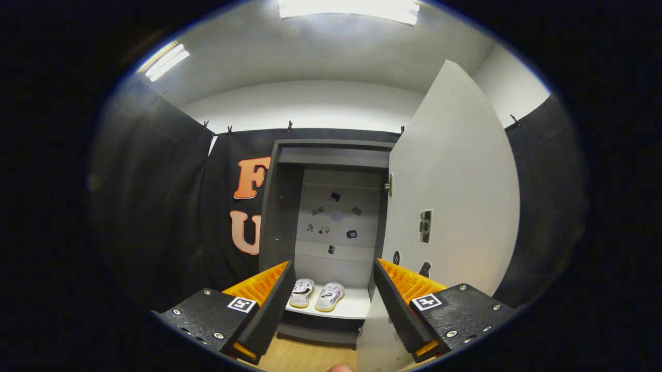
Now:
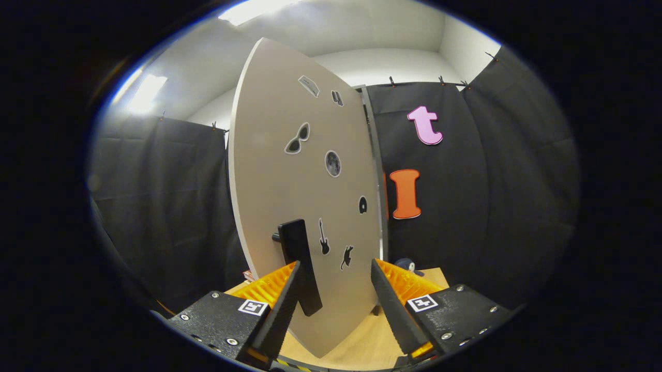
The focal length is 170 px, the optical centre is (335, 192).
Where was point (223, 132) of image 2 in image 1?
[212, 135]
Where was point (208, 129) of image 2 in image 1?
[198, 127]
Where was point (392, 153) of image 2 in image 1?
hidden
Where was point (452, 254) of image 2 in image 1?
hidden
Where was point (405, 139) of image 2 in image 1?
hidden
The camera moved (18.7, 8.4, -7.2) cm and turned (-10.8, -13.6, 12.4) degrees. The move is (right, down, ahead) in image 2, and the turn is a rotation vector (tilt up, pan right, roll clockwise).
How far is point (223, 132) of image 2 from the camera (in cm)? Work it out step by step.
Same point in image 1: (212, 135)
Lens distortion: too large to triangulate
Estimated depth ≈ 125.4 cm
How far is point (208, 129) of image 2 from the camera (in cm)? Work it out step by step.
Same point in image 1: (198, 127)
Lens distortion: too large to triangulate
Estimated depth ≈ 110.1 cm
